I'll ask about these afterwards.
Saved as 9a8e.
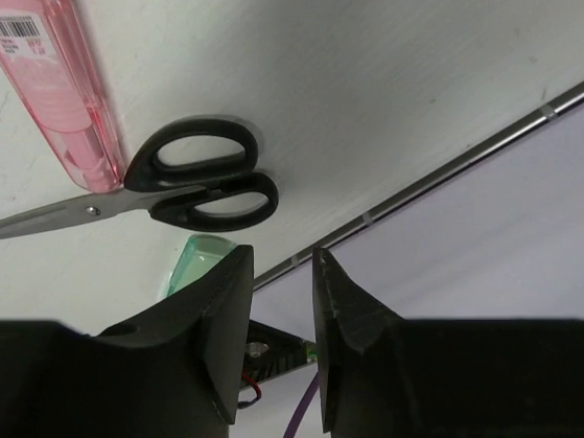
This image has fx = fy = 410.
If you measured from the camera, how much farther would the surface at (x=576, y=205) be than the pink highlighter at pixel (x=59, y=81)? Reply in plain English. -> Around 8.6 cm, I think.
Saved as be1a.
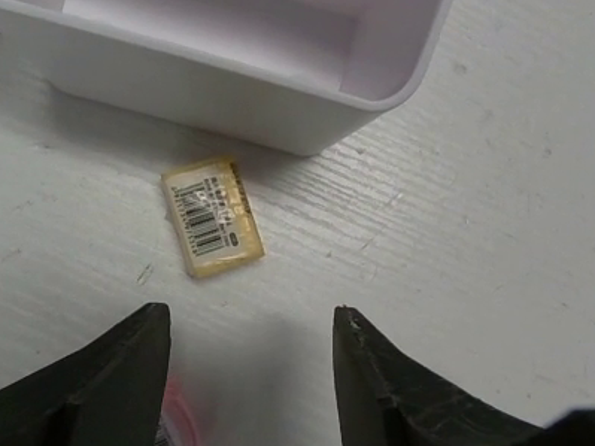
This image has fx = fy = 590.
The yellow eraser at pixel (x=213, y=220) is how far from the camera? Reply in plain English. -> Around 17.0 cm.
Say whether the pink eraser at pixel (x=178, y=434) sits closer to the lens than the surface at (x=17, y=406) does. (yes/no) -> no
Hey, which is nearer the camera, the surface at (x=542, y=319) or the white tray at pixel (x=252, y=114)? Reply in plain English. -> The white tray at pixel (x=252, y=114) is nearer.
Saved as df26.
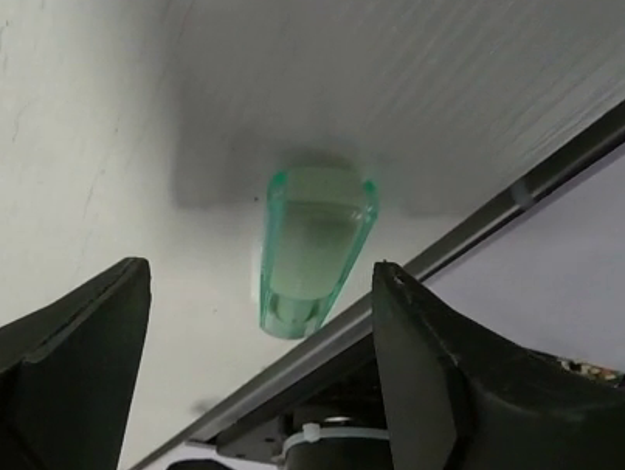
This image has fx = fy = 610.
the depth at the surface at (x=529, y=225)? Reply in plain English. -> 16.4 cm.
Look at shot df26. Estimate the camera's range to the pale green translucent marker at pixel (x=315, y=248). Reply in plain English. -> Somewhere near 16.2 cm.
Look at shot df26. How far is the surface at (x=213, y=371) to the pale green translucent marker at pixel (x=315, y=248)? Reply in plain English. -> Somewhere around 13.2 cm.
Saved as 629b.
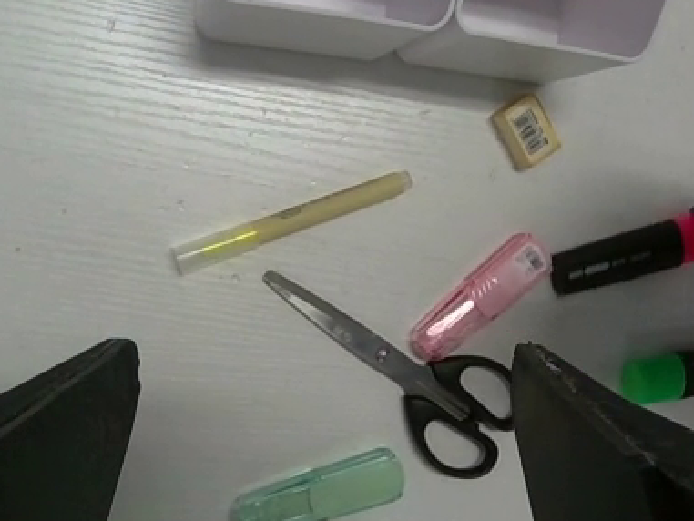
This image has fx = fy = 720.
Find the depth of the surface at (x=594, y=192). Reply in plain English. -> About 39.4 cm from the camera.
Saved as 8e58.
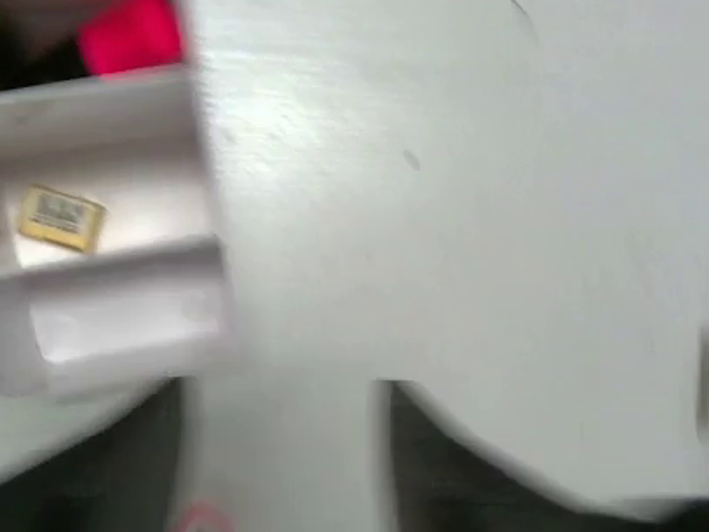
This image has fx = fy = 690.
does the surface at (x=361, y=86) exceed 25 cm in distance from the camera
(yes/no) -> yes
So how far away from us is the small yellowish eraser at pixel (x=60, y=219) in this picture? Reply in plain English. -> It's about 29.3 cm away.
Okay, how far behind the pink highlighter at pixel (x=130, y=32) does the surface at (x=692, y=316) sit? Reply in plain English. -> 13.6 cm, approximately.
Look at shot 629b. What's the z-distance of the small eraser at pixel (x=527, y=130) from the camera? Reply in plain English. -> Close to 36.5 cm.
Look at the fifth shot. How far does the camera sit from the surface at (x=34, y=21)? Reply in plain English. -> Approximately 26.1 cm.
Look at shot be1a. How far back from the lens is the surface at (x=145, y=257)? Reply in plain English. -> Depth: 17.8 cm.
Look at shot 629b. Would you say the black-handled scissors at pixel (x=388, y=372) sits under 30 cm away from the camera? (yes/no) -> no
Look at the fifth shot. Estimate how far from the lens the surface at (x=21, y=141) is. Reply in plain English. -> 26.3 cm, roughly.
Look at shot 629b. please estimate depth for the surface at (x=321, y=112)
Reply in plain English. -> Approximately 34.5 cm.
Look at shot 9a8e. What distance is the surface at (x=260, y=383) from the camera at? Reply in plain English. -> Depth: 39.0 cm.
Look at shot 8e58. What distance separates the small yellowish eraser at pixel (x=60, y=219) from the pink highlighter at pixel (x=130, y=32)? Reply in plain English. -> Estimated: 9.3 cm.
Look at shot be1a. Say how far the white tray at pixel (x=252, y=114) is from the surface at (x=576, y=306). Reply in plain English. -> Best guess: 13.1 cm.
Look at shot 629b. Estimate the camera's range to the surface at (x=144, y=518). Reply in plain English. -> Its depth is about 33.4 cm.
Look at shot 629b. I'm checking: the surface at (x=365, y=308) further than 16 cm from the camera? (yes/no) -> yes
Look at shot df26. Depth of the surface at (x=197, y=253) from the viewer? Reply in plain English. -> Roughly 18.6 cm from the viewpoint.
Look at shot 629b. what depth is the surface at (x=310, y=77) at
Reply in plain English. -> 34.3 cm from the camera.
